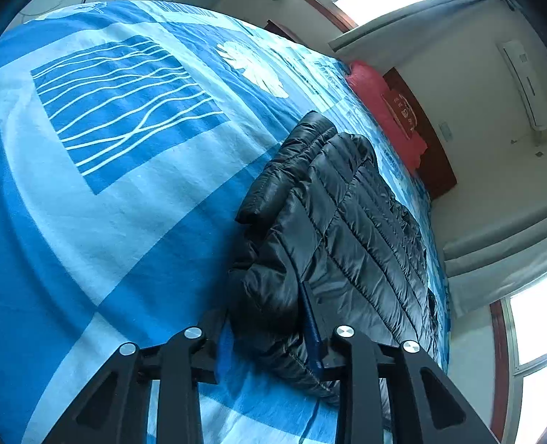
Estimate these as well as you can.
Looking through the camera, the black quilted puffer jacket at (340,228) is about 16.0cm away.
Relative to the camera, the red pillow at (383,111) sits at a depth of 113.6cm.
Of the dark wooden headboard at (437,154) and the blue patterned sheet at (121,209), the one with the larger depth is the dark wooden headboard.
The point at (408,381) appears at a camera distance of 4.5cm.
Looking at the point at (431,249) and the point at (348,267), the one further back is the point at (431,249).
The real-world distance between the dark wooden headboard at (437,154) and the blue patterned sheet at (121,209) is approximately 202.7cm.
